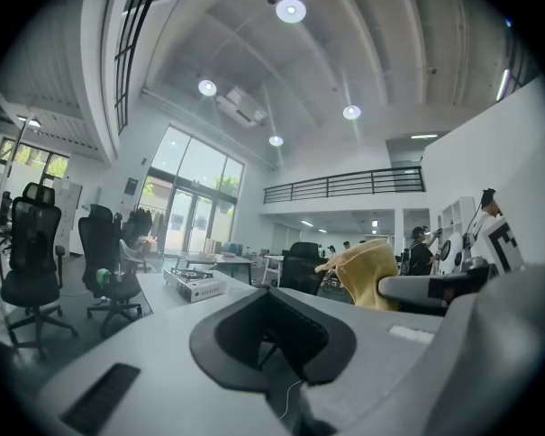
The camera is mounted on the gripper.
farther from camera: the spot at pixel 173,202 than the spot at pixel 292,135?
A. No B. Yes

A

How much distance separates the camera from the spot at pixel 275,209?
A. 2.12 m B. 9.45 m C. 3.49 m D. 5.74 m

D

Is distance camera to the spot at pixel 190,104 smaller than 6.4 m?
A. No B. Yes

B

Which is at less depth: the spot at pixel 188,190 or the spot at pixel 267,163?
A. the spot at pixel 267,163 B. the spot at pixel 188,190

B

